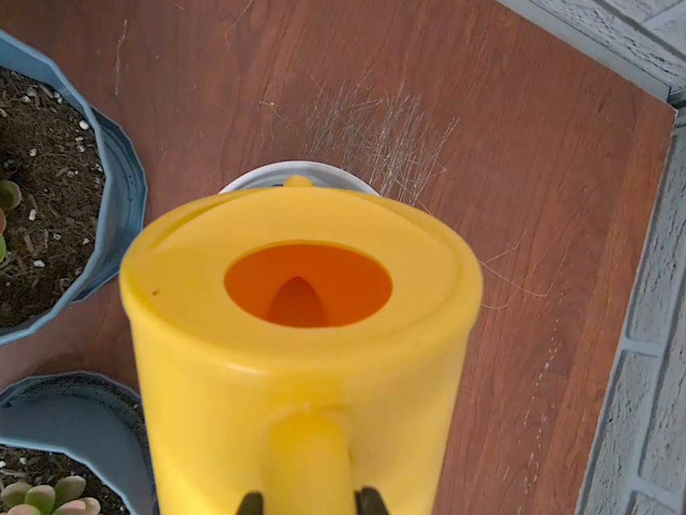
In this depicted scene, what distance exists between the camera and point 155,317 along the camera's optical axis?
84 millimetres

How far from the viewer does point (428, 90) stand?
1.319 feet

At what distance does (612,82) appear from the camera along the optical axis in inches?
18.42

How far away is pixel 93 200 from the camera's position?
0.756ft

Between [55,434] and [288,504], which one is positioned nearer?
[288,504]

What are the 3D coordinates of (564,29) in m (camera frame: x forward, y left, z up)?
(0.459, -0.211, 0.205)

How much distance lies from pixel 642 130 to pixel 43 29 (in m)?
0.53

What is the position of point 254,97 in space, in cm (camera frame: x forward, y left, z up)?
(35.1, 6.9, 11.5)

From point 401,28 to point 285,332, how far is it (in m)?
0.37

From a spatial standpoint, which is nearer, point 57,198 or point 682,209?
point 57,198

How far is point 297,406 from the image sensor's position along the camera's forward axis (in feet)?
0.27

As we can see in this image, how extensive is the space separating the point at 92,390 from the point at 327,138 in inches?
9.54

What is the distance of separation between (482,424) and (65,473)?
32.5 centimetres

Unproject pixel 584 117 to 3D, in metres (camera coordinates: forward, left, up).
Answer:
(0.457, -0.229, 0.124)

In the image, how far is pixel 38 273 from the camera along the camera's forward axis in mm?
223

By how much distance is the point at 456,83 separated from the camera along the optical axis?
0.41 meters

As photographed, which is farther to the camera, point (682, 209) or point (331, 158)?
point (682, 209)

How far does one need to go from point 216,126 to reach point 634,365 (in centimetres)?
46.3

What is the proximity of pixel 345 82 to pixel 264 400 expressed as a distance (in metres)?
0.34

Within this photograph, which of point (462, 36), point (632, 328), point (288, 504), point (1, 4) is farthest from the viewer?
point (632, 328)

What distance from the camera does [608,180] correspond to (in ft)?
1.53

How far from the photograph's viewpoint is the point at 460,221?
0.41 m

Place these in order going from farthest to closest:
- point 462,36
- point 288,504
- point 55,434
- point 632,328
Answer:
point 632,328 → point 462,36 → point 55,434 → point 288,504
